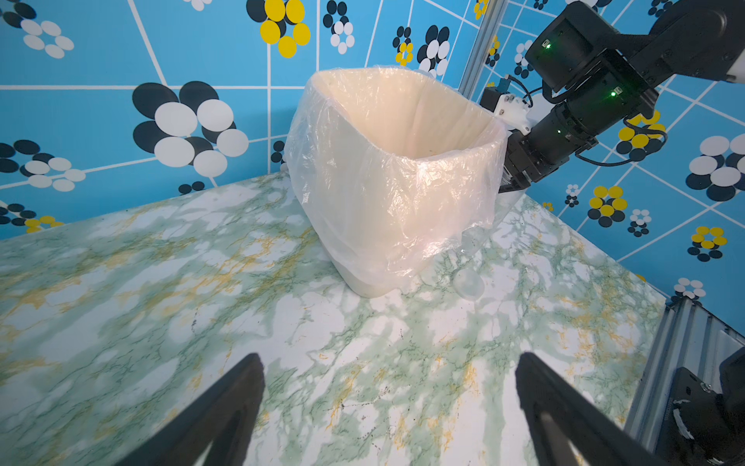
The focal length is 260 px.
the beige bin at (386,209) forward separation from fingertips along the tool axis: 15.5 centimetres
